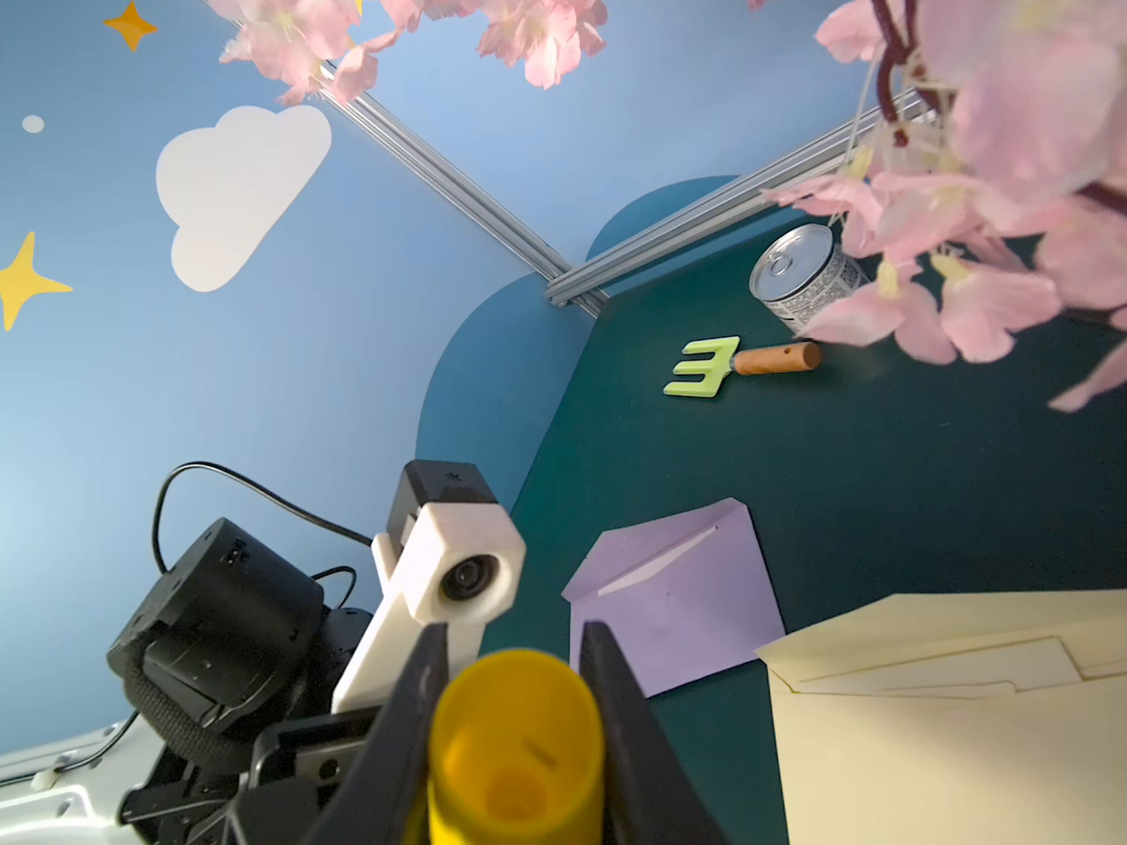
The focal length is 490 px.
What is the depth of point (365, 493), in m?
0.700
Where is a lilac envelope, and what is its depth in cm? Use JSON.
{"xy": [673, 579], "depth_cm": 43.6}
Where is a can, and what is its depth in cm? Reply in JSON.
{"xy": [806, 275], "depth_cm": 41.7}
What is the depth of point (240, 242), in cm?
67.8
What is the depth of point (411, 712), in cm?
7.8
